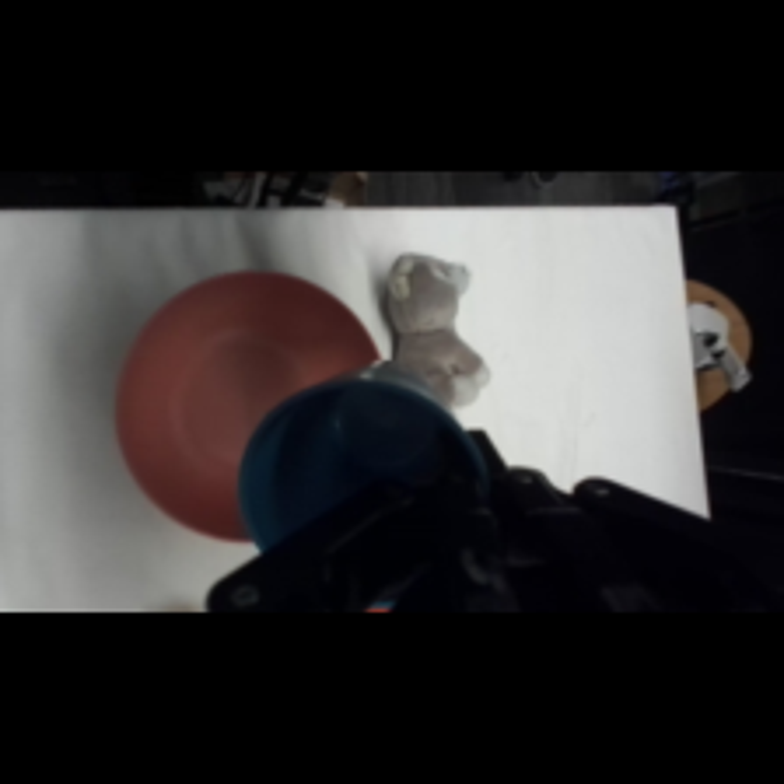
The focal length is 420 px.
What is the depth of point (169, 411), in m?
0.293
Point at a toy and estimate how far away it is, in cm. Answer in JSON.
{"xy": [428, 330], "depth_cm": 34.8}
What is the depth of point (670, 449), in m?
0.578
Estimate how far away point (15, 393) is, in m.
0.264
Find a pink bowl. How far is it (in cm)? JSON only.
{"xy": [201, 393], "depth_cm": 30.8}
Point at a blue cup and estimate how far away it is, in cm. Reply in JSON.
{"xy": [358, 460], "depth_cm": 20.4}
